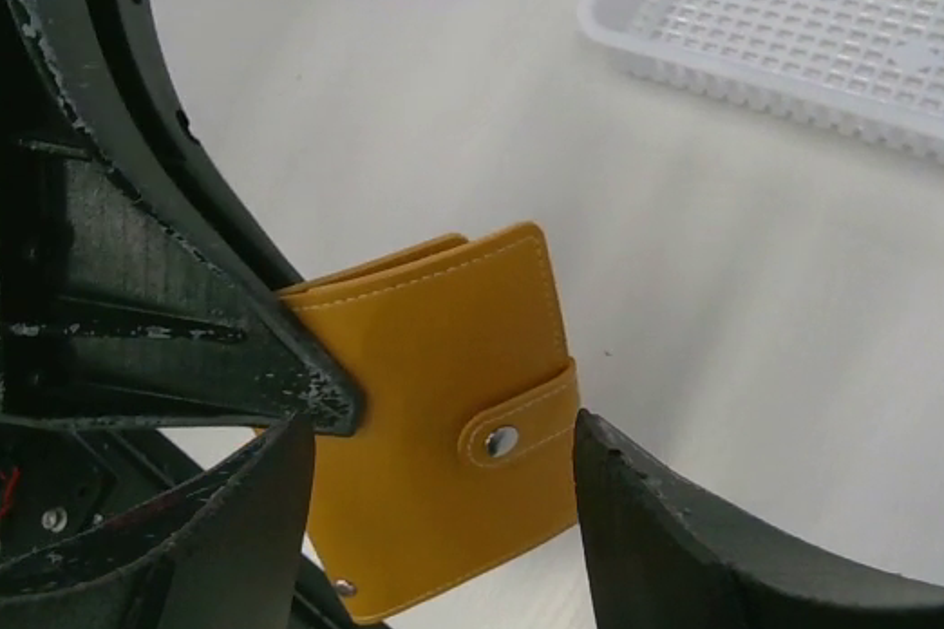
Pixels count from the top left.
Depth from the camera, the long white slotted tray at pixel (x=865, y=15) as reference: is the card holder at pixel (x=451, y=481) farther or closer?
Closer

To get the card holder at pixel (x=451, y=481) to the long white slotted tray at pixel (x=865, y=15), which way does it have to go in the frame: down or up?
Up

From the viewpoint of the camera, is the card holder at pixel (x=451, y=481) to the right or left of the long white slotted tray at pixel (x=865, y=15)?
Left

